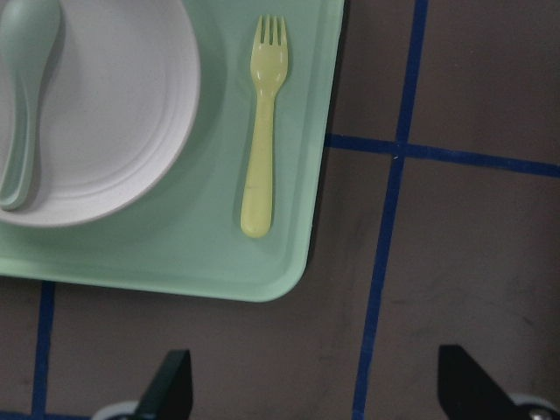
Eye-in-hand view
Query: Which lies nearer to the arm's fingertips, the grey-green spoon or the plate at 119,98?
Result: plate
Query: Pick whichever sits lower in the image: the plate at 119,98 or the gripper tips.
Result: the gripper tips
